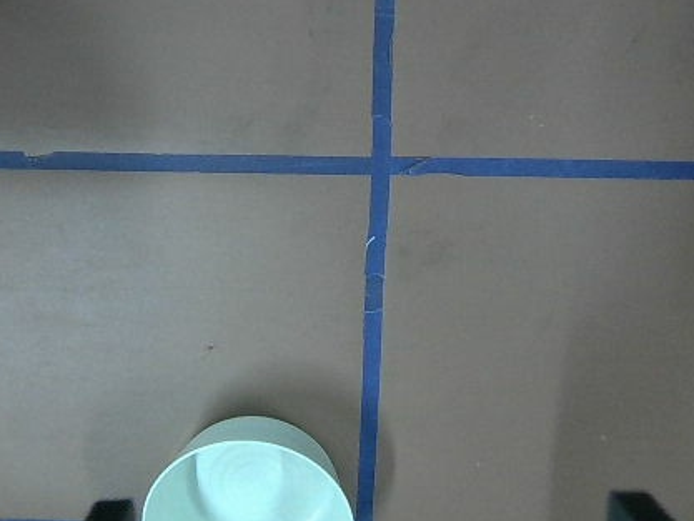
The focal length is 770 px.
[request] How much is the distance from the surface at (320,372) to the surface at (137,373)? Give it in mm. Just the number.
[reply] 108
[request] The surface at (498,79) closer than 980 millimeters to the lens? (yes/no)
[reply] yes
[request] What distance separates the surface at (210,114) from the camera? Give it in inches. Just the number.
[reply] 15.7
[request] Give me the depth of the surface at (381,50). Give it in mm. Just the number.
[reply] 388
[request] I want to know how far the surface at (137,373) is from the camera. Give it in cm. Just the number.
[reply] 45.2
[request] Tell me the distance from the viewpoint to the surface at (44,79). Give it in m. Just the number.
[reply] 0.392
